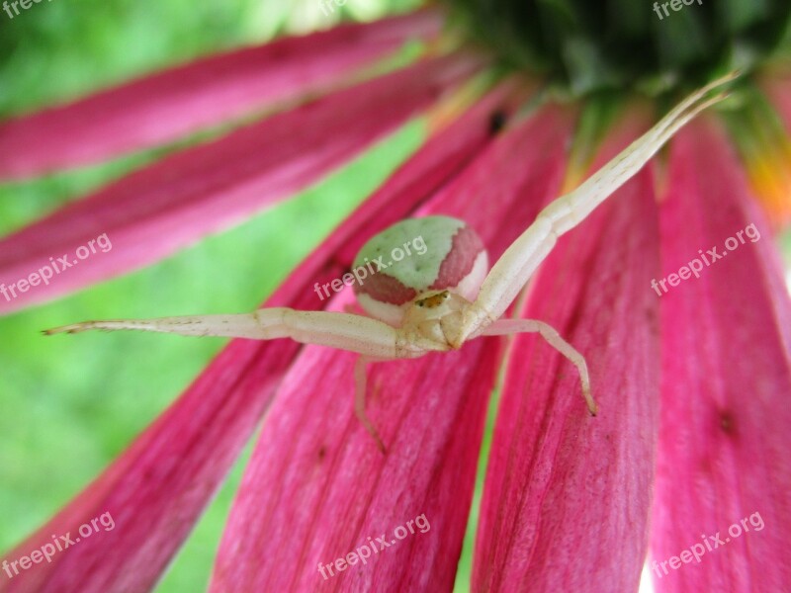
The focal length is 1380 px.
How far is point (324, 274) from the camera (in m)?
0.063
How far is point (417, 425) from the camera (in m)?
0.055
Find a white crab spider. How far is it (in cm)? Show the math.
Location: (440, 281)
Edge pixels: (49, 330), (732, 78)
Span in the image = √((732 − 49)² + (330 − 78)²) = 728 px
True span ≈ 2.6 cm
Distance = focal length × true span / span in the image = 1380 × 2.6 / 728 = 4.9 cm
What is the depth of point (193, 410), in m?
0.059
